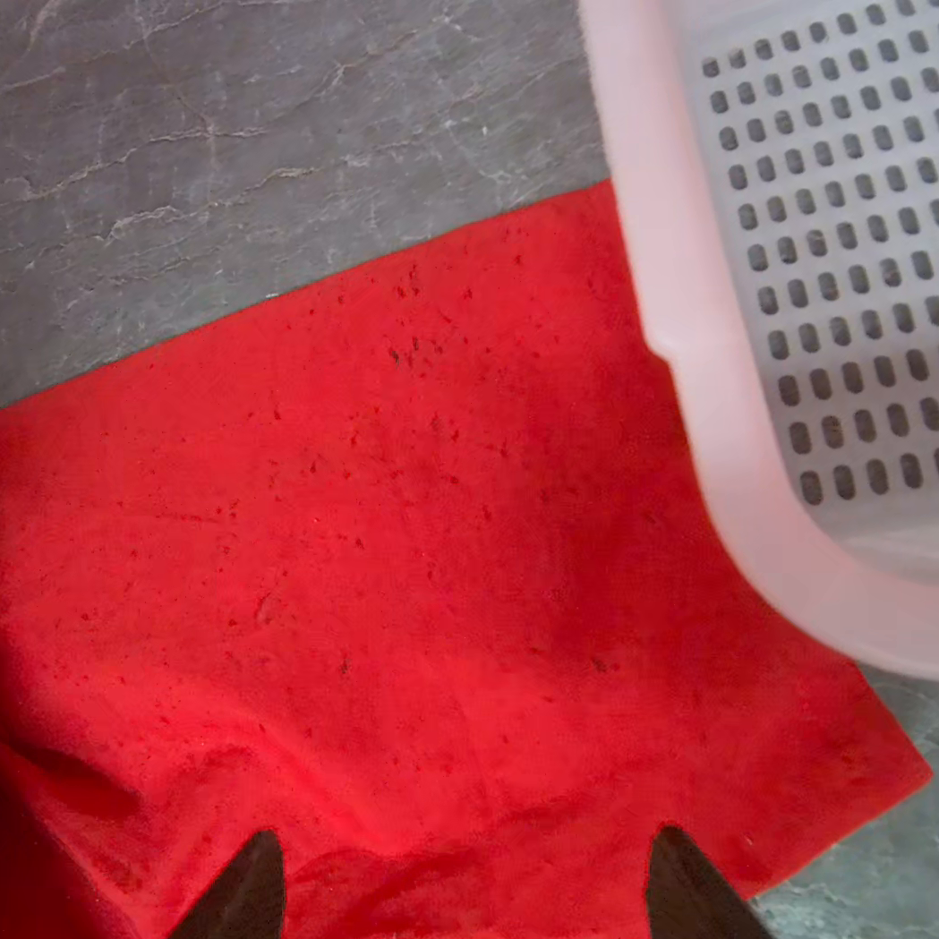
If we cropped this photo down to only its right half, would the part of the white perforated basket seen at <723, 419> still be in it?
A) yes
B) no
A)
Which direction, left or right, would you tug the white perforated basket seen at <723, 419> to get it farther from the middle of the image?
A) left
B) right
B)
